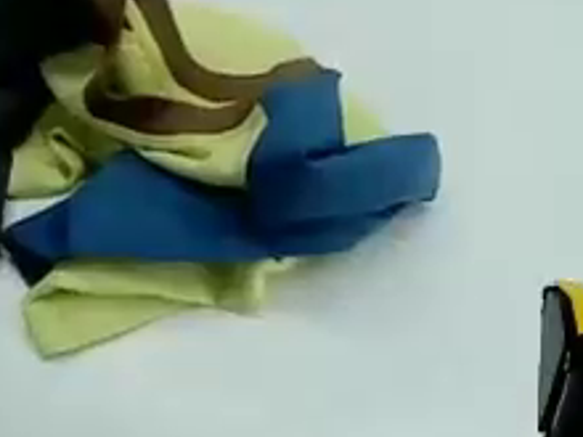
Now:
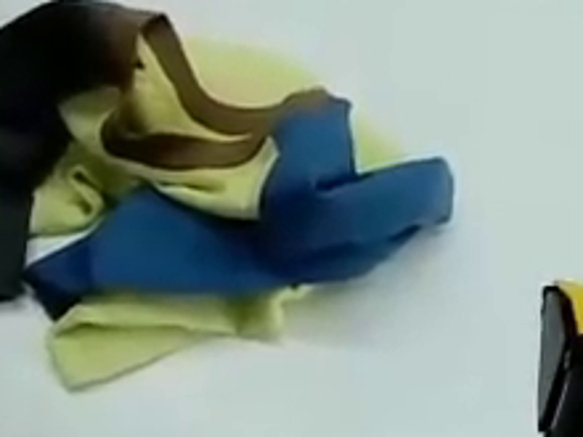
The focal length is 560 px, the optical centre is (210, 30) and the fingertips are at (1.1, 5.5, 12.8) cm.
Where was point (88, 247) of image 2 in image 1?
[67, 211]
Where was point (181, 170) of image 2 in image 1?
[165, 135]
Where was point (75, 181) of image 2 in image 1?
[55, 143]
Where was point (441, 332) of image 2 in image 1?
[424, 312]
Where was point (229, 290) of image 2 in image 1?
[209, 259]
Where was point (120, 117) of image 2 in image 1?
[104, 78]
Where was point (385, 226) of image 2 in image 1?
[371, 201]
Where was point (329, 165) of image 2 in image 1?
[317, 135]
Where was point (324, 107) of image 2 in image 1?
[313, 77]
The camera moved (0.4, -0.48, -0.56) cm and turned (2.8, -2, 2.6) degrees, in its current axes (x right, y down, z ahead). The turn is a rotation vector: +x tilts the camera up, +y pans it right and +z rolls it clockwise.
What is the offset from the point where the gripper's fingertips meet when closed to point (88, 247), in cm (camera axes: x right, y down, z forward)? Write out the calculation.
Same point in image 1: (67, 211)
Lens distortion: too large to triangulate
Depth ≈ 22.0 cm
Right of the camera ≈ -5.1 cm
Down from the camera ≈ 9.2 cm
Offset = (right, down, depth) − fingertips = (-5.1, 9.2, 22.0) − (1.1, 5.5, 12.8) = (-6.2, 3.7, 9.2) cm
If I closed now, would that point be between the fingertips? no
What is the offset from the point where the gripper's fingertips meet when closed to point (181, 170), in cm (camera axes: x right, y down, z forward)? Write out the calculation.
Same point in image 1: (165, 135)
Lens distortion: small
Corrected for the turn = (165, 135) rotated by (-2.8, 2, -2.6) degrees = (190, 165)
Shift in x = 190 − 181 = 9 px, too small to triangulate
Depth ≈ 25.6 cm
Right of the camera ≈ -1.3 cm
Down from the camera ≈ 6.6 cm
Offset = (right, down, depth) − fingertips = (-1.3, 6.6, 25.6) − (1.1, 5.5, 12.8) = (-2.4, 1.1, 12.8) cm
If I closed now, would that point be between the fingertips? no
